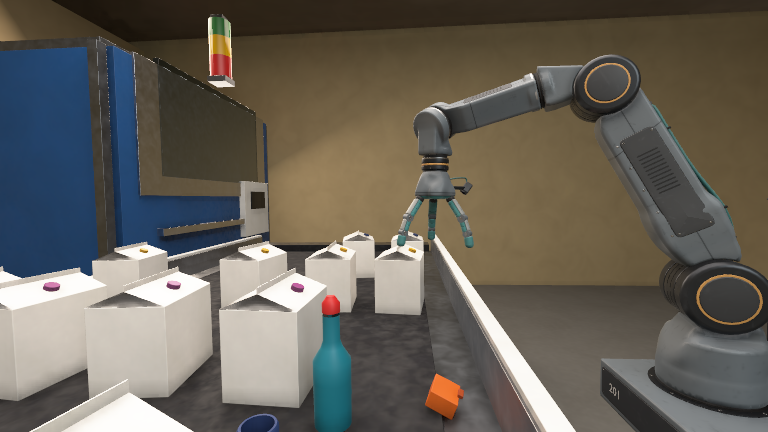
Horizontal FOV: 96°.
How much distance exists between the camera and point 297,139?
5.283 m

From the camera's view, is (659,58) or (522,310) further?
(659,58)

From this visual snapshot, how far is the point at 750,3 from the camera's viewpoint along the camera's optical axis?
4.529 meters

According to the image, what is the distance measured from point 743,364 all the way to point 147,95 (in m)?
2.828

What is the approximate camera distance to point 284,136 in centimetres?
529.5

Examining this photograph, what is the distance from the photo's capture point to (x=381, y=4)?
444.4 cm

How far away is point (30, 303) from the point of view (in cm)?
81.0

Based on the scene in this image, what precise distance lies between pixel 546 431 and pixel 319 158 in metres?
5.087

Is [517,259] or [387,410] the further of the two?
[517,259]

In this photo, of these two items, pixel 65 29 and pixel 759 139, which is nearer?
pixel 65 29

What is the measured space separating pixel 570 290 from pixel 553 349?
217.1 cm

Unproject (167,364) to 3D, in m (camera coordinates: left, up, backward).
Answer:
(0.493, -0.338, -0.788)

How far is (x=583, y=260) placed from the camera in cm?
506.3

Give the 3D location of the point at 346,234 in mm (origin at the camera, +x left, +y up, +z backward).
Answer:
(575, -284, -5303)

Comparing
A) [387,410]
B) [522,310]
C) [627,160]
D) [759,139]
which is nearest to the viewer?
[627,160]

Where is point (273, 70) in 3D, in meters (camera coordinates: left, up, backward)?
(1.679, 2.210, -5.255)

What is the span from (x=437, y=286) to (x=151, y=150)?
199.2 centimetres

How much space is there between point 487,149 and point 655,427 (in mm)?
4839

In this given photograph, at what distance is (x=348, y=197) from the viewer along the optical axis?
527.1 cm

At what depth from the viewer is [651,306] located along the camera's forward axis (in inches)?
160.54

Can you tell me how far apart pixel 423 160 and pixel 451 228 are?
14.874ft

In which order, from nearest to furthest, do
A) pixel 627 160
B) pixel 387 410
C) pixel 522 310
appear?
1. pixel 627 160
2. pixel 387 410
3. pixel 522 310

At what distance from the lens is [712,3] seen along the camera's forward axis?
451.8 cm
